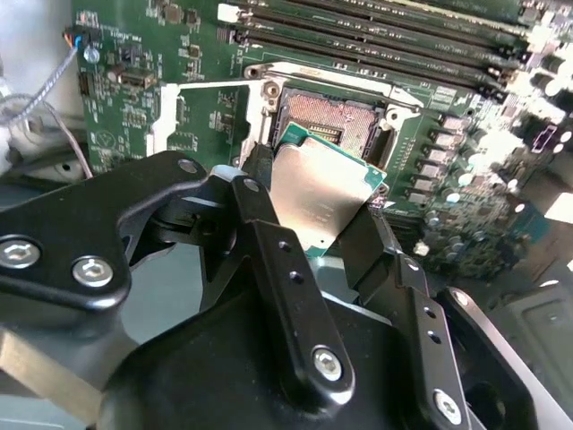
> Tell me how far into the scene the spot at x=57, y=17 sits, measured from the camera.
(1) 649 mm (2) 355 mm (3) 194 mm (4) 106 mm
3
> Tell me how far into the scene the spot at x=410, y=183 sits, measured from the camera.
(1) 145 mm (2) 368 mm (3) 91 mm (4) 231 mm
4
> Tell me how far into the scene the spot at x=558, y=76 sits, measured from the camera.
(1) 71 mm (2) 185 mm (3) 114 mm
2
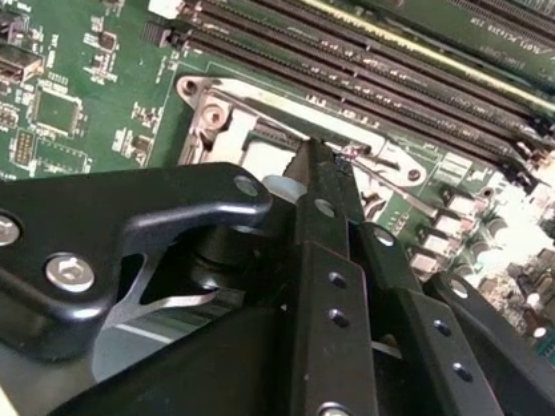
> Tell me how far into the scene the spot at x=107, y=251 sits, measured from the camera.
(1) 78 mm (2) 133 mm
1
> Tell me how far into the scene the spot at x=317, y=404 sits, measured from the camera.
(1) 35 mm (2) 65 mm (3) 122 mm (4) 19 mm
2
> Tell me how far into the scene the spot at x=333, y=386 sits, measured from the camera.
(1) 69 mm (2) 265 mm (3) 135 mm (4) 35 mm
1
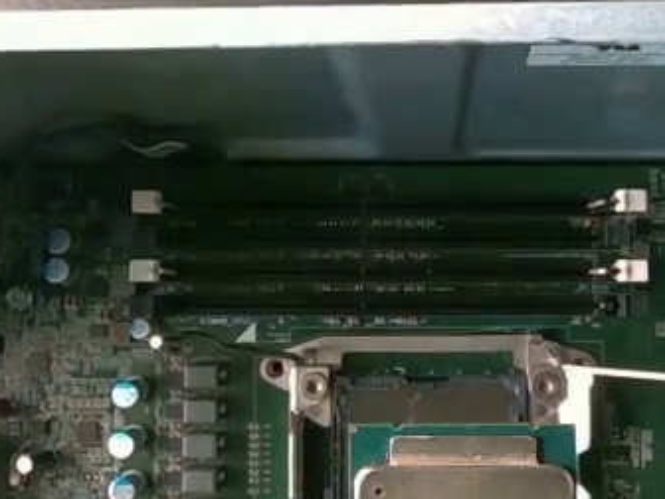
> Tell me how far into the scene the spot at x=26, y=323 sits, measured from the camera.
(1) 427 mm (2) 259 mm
2
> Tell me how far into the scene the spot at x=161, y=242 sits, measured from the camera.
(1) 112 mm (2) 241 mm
2
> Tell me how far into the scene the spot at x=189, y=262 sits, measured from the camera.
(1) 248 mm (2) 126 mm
1
